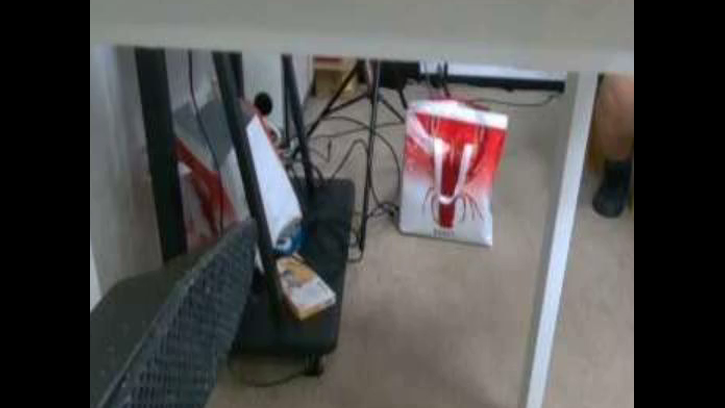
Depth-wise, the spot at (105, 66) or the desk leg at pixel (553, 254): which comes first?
the desk leg at pixel (553, 254)
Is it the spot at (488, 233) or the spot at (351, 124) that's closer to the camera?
the spot at (488, 233)
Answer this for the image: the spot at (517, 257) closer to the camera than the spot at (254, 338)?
no
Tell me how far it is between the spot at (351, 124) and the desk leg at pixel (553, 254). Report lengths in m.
1.573 m
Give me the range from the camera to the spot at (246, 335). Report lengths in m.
1.089 m
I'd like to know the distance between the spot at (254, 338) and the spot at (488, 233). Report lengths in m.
0.760 m
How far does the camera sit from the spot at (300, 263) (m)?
1.259 m
